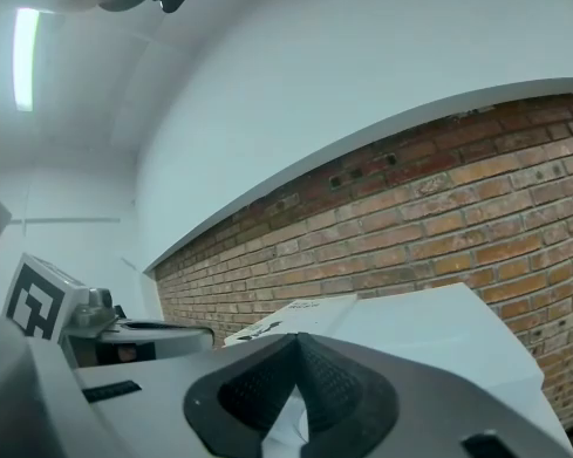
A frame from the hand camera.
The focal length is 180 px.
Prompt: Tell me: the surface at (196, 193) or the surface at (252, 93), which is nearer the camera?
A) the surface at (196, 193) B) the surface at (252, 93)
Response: B

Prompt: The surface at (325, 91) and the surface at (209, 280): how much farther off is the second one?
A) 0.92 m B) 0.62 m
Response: B

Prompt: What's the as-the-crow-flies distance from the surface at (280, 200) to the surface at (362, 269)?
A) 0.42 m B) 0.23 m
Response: A

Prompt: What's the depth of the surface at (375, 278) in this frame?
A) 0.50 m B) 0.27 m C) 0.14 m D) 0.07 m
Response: A

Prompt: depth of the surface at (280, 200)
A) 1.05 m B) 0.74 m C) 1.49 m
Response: B

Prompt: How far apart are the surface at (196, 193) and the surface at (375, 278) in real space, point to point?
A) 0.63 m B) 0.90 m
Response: B

